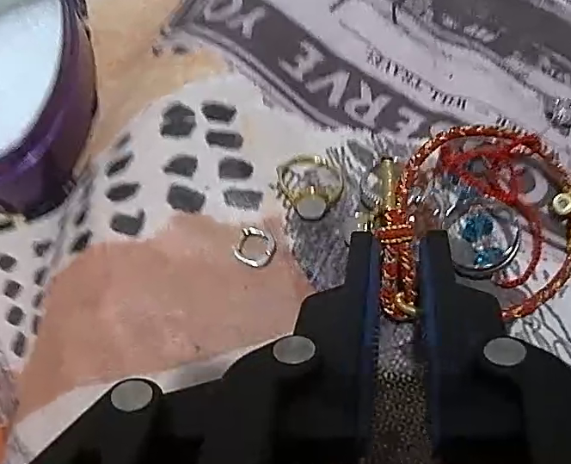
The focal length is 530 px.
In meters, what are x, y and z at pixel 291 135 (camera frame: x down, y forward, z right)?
(-0.029, 0.161, 0.002)

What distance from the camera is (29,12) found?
0.200 meters

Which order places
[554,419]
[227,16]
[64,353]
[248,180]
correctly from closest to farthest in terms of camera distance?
[554,419] < [64,353] < [248,180] < [227,16]

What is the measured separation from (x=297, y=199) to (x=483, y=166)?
0.055 m

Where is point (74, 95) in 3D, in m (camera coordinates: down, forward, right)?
(-0.047, 0.187, -0.083)

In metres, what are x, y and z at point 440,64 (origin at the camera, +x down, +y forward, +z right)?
(-0.061, 0.180, 0.056)

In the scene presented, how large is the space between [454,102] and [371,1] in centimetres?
5.7

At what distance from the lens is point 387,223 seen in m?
0.138

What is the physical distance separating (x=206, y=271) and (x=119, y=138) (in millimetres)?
60

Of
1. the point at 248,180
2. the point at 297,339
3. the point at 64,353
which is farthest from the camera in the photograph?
the point at 248,180

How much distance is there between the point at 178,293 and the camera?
137mm

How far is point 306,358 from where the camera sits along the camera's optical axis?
8.6 centimetres

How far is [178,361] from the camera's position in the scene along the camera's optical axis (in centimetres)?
12.6

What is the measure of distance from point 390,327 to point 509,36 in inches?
5.62

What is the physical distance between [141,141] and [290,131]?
0.047m

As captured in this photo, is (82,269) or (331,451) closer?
(331,451)

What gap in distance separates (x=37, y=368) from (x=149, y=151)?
74mm

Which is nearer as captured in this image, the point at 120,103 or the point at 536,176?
the point at 536,176

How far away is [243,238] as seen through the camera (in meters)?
0.144

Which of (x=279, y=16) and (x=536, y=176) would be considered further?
(x=279, y=16)

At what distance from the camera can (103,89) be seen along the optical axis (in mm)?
210

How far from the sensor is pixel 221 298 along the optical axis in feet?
0.445

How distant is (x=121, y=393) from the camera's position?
0.263ft
